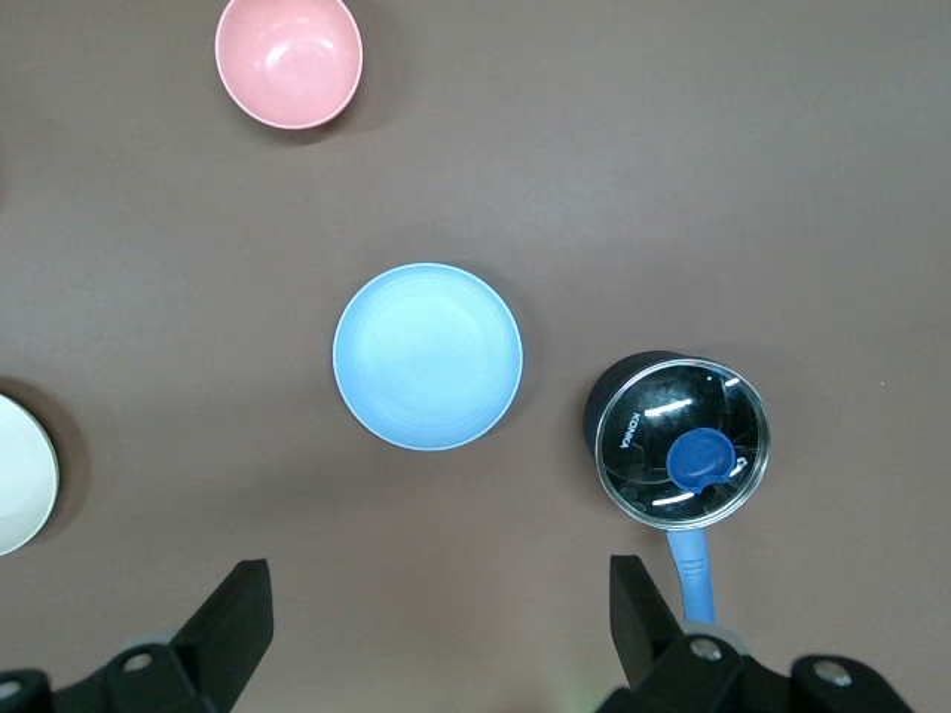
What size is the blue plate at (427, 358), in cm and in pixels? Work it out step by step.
True size ~ 20.0 cm
Edge pixels: (333, 357), (523, 357)
Apparent size = 523 - 333 = 190 px
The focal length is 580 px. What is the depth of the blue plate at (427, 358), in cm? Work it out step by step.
Distance from the camera = focal length * true size / apparent size = 580 * 20.0 / 190 = 61.1 cm
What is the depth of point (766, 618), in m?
0.677
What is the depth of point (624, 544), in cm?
66.2
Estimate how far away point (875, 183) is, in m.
0.599
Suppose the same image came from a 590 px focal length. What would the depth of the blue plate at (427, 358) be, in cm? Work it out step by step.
Distance from the camera = focal length * true size / apparent size = 590 * 20.0 / 190 = 62.1 cm
